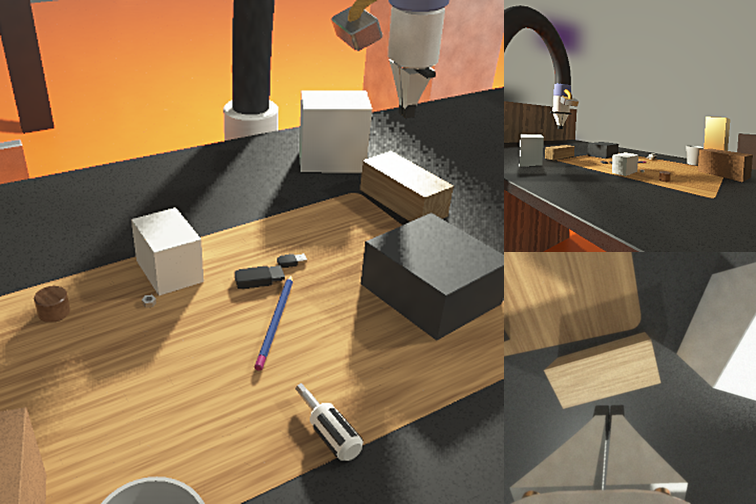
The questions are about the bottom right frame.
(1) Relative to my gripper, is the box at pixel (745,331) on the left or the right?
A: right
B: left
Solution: A: right
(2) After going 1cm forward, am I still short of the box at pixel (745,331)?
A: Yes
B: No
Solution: A: Yes
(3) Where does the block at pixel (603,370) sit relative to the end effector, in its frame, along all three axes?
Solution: left by 0.9cm; up by 0.3cm; forward by 7.6cm
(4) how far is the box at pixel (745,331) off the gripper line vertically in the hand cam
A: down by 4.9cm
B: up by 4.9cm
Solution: B: up by 4.9cm
